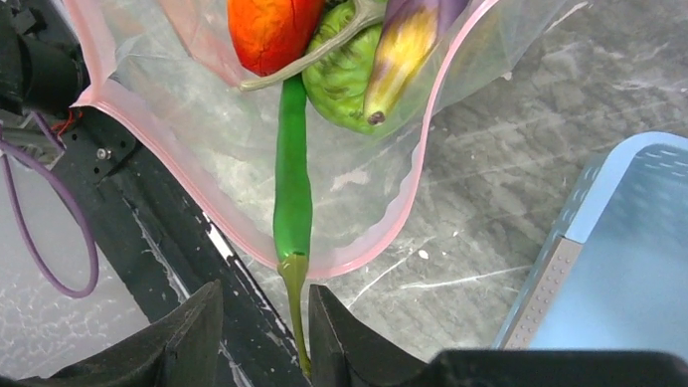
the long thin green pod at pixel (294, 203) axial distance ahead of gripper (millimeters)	43
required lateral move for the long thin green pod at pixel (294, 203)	right
